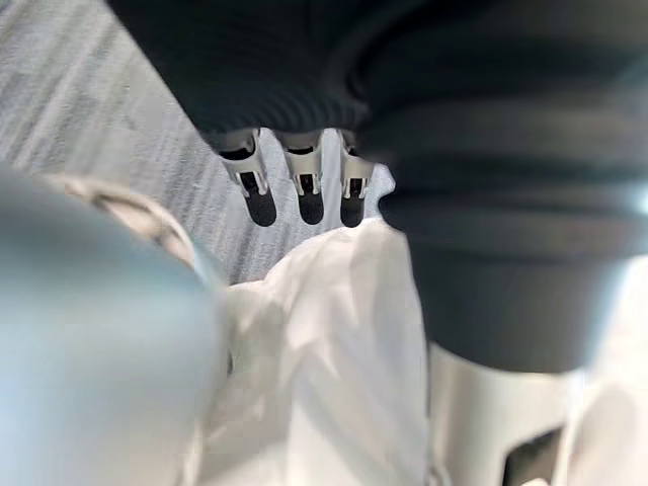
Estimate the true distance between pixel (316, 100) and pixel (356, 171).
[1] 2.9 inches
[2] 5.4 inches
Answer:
1
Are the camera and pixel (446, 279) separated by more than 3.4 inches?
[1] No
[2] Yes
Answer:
1
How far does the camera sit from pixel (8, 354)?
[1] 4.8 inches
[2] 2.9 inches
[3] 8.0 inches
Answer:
1
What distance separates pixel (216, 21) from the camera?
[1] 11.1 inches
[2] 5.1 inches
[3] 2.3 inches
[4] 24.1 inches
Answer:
3
